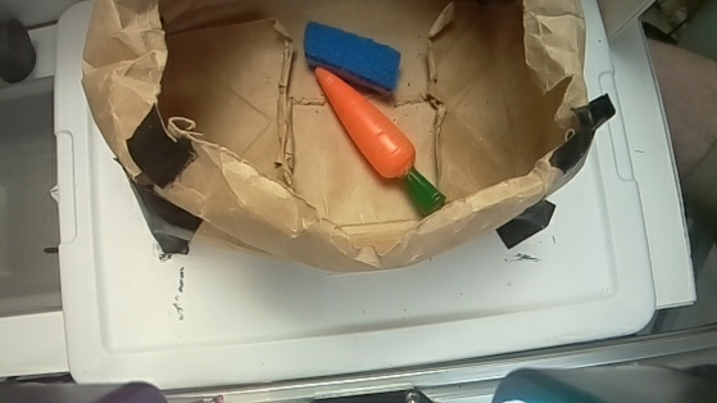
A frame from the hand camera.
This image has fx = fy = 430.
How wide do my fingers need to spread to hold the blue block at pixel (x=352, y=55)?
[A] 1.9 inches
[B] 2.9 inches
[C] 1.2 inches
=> [C] 1.2 inches
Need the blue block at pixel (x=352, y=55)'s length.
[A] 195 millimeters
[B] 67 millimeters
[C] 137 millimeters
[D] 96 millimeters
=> [B] 67 millimeters
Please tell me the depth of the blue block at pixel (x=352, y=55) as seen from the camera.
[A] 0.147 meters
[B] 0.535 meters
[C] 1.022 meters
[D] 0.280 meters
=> [D] 0.280 meters
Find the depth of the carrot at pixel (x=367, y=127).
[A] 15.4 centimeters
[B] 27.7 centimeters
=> [B] 27.7 centimeters
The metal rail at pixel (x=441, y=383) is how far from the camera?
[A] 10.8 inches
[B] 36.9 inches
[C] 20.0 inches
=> [A] 10.8 inches
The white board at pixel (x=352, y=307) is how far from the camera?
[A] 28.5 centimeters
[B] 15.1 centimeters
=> [A] 28.5 centimeters
